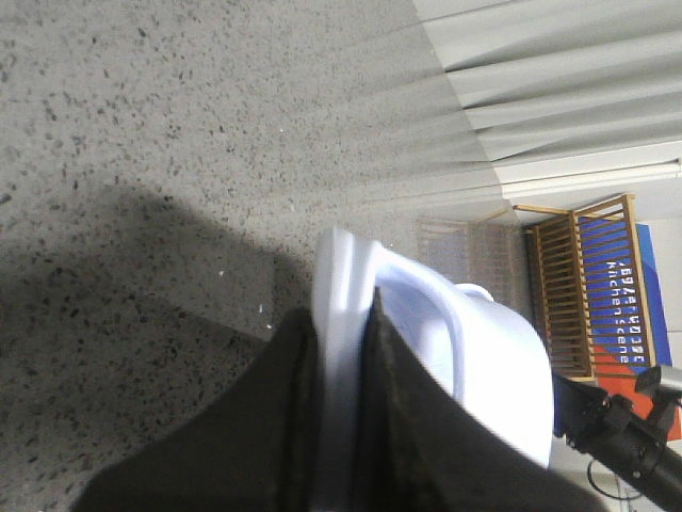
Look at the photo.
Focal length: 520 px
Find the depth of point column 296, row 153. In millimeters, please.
282 mm
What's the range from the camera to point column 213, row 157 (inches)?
8 in
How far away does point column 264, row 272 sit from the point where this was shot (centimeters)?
24 cm
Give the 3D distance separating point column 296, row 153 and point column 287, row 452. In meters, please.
0.23 m
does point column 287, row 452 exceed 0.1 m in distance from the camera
Nope
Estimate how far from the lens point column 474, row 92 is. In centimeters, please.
76 cm
